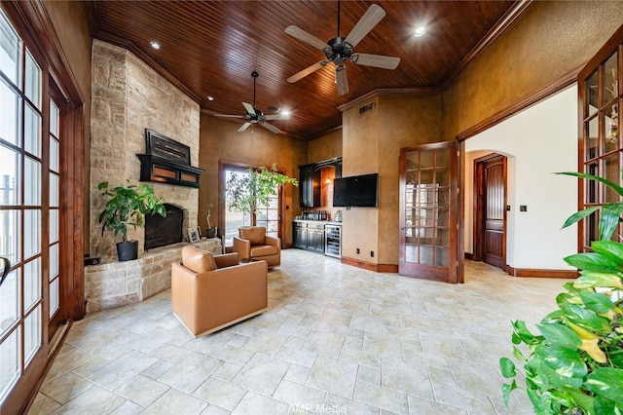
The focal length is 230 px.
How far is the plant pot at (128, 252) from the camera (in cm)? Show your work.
Edges: (116, 250), (138, 250)
Actual size ~ 27.7 cm
Apparent size = 138 - 116 = 22 px
Depth = focal length * actual size / apparent size = 230 * 27.7 / 22 = 289.6 cm
